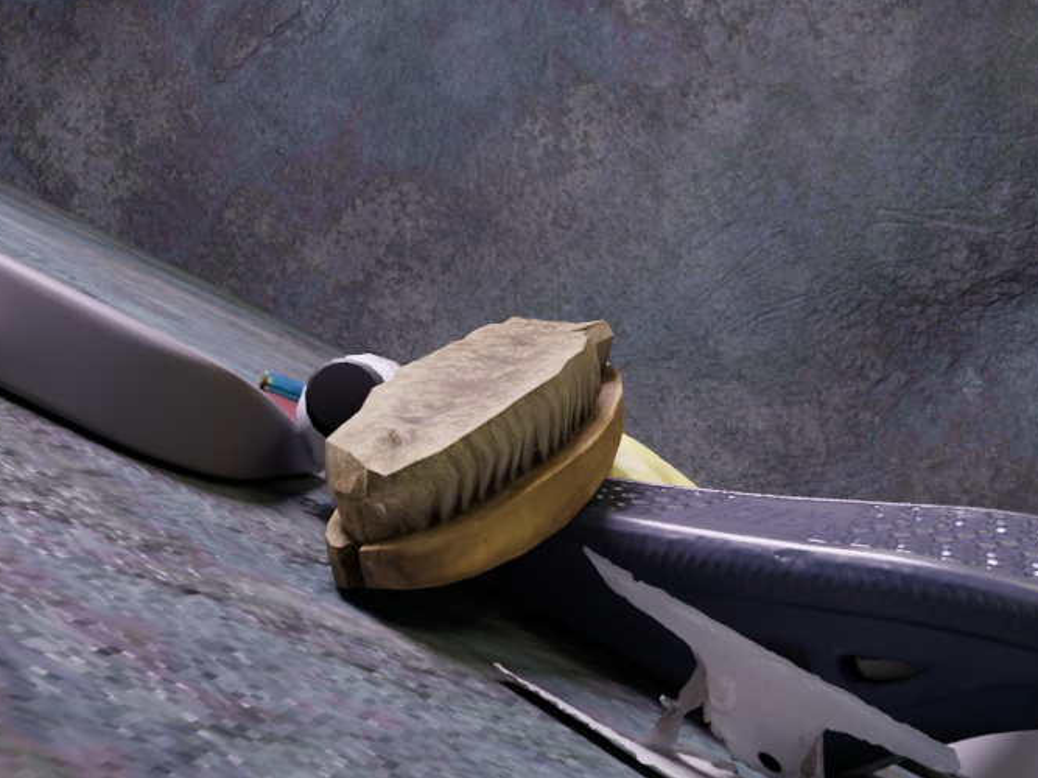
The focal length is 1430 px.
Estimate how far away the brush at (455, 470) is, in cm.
41.5
